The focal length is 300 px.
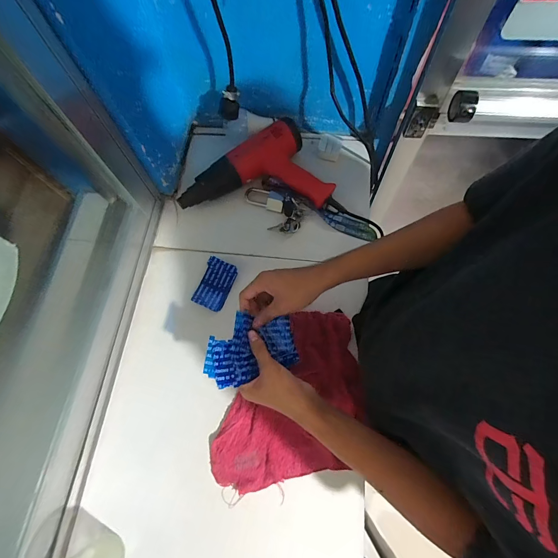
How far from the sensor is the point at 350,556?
479 mm

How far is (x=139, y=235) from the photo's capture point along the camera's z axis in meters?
0.562

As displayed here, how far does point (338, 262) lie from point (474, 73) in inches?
14.74

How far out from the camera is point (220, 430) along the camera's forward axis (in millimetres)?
466

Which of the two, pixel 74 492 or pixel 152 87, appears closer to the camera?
pixel 74 492

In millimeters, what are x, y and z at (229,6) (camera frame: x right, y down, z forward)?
(-76, -418, 458)

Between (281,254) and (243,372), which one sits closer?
(243,372)

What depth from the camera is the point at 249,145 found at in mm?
575

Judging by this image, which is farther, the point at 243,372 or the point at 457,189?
the point at 457,189

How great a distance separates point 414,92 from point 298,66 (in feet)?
0.698

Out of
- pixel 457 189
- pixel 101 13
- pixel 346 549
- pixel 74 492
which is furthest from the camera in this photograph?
pixel 457 189

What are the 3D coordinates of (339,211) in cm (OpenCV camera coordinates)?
(11.7, -13.0, 57.9)

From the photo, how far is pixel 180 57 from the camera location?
54.1 cm

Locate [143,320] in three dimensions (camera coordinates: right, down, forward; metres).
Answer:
(-0.248, 0.075, 0.546)

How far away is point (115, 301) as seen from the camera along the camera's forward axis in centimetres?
54.3

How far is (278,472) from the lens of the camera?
17.47 inches

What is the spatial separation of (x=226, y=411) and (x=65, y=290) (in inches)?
14.21

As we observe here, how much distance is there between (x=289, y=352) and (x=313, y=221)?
26.8 cm

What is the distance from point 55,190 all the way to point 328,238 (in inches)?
23.44

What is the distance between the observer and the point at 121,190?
1.647ft

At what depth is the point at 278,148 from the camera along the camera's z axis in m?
0.585

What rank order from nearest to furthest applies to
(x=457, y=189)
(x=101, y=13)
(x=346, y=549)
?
(x=101, y=13) < (x=346, y=549) < (x=457, y=189)

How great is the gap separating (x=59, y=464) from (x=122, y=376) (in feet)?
0.470
